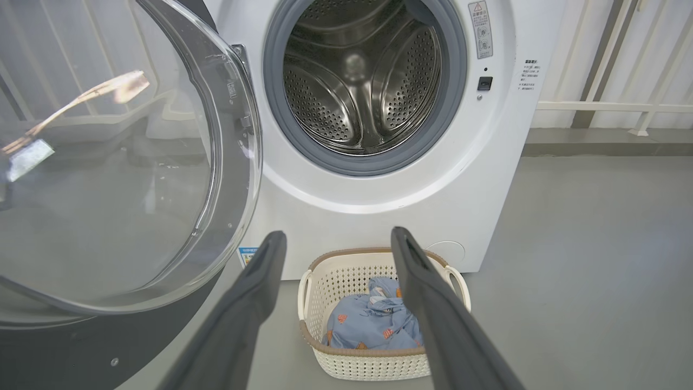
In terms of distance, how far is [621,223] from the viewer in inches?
32.07

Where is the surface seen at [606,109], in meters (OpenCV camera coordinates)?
(1.319, -0.410, 1.283)

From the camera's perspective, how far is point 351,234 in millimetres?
575

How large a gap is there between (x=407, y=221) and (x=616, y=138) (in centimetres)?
146.9

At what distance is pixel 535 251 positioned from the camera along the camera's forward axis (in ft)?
2.391

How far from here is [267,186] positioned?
0.505 metres

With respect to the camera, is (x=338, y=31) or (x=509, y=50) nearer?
(x=509, y=50)

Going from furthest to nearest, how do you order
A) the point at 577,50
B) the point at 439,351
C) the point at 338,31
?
the point at 577,50 → the point at 338,31 → the point at 439,351

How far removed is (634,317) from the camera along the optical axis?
543 mm

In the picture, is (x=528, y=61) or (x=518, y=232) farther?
(x=518, y=232)

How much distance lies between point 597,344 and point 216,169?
759 mm

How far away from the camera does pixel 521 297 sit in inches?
23.70

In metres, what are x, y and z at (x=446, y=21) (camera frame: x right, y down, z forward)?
(0.151, -0.250, 0.388)

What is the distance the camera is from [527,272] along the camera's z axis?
666mm

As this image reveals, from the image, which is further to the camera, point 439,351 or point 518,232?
point 518,232

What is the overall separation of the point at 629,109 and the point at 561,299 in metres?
1.333

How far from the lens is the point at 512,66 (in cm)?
41.3

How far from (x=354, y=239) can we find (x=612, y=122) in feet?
5.637

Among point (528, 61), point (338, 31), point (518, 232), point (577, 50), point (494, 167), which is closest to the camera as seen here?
point (528, 61)

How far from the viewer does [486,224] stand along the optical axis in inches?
22.55

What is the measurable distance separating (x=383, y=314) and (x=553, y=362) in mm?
332

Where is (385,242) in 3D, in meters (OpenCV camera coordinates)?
(0.089, 0.116, 0.591)

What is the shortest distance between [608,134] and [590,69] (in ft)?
1.227
